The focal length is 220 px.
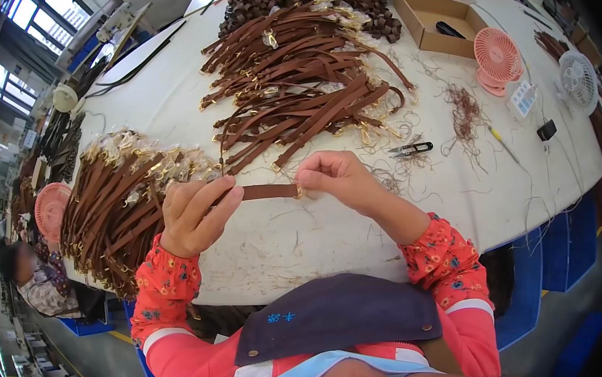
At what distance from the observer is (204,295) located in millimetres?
420

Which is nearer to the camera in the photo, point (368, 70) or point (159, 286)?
point (159, 286)

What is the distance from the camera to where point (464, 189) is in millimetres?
376

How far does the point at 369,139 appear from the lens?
0.44 meters

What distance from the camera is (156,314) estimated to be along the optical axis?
24.7 centimetres

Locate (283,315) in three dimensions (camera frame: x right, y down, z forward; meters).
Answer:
(-0.022, 0.172, 0.268)

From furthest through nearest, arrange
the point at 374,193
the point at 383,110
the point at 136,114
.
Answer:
the point at 136,114, the point at 383,110, the point at 374,193

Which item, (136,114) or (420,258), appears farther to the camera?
(136,114)

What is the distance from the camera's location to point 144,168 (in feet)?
1.31

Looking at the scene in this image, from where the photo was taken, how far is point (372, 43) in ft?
1.55

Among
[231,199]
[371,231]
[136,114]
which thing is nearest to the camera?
[231,199]

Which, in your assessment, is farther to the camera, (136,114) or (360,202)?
(136,114)

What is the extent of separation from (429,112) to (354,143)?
20.1 cm

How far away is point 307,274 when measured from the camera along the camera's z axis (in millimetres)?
403

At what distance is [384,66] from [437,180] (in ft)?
0.99

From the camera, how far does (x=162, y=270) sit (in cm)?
23.8

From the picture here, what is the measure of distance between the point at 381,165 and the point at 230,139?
1.129 feet

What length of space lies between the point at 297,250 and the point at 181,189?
0.28 metres

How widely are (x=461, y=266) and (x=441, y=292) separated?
5.1 cm

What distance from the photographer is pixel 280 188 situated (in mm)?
282

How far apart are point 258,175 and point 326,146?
157 millimetres

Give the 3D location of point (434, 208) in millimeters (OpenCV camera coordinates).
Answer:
(266, 38, 386)

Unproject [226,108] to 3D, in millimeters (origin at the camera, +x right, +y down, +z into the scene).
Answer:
(-199, -215, 550)
